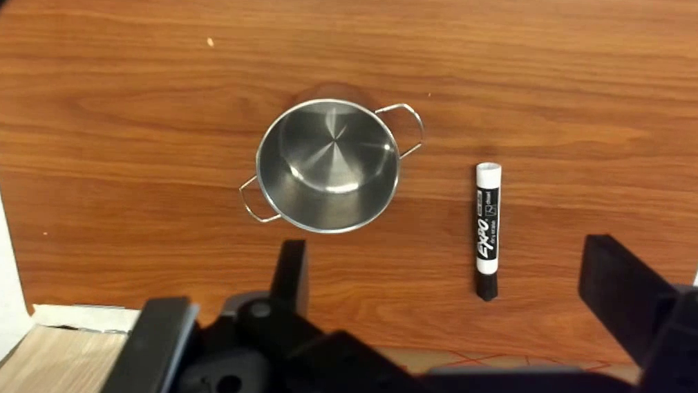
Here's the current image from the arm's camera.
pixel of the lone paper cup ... not in frame
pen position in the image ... (x=488, y=230)
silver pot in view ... yes
